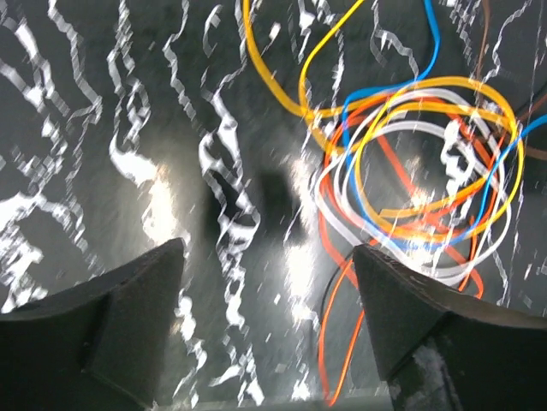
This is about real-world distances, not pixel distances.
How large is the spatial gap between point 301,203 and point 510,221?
15.8 cm

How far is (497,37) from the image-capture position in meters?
0.22

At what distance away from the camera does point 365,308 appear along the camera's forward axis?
120mm

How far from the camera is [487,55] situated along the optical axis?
22.3 cm

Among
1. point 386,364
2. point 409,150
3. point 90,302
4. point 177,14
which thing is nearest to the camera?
point 90,302

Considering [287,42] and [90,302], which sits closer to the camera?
[90,302]

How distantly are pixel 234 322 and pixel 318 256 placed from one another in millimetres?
75

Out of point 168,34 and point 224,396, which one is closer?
point 168,34

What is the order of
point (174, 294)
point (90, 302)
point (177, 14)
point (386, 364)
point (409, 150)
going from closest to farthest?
point (90, 302) < point (386, 364) < point (174, 294) < point (177, 14) < point (409, 150)

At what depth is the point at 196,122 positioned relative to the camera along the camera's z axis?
211 mm

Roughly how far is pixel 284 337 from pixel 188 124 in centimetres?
16.1

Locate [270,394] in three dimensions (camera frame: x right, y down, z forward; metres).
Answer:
(-0.002, 0.140, 0.245)

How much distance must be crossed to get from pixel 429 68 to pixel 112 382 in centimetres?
23.9

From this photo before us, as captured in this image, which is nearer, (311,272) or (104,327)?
(104,327)

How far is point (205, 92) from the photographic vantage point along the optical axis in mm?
209

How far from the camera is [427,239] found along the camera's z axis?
238 millimetres

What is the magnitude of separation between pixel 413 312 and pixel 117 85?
20.3 centimetres

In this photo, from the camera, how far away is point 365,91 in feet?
0.71

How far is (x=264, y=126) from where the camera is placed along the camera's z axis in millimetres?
216

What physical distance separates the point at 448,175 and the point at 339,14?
0.13 m

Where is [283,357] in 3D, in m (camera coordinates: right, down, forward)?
(0.008, 0.111, 0.241)

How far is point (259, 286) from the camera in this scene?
231mm

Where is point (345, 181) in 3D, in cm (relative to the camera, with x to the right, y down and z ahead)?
(4.8, -1.6, 22.4)
